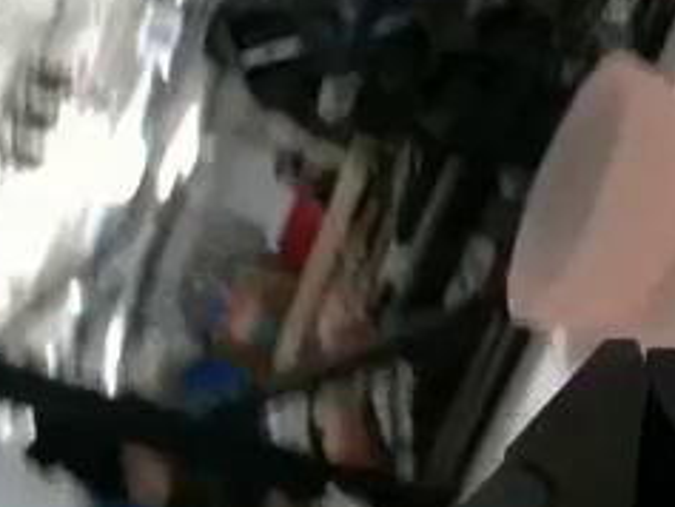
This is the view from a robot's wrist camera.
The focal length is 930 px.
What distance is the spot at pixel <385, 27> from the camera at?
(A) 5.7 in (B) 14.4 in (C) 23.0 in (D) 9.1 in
C
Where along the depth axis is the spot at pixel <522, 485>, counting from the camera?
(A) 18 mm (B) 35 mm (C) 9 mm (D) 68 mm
D
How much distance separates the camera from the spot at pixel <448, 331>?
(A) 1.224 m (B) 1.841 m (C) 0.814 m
C
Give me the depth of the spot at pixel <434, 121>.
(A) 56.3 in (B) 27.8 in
B
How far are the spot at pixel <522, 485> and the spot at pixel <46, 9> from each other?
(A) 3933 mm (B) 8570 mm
A
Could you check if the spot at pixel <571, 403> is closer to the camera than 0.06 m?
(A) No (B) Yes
A
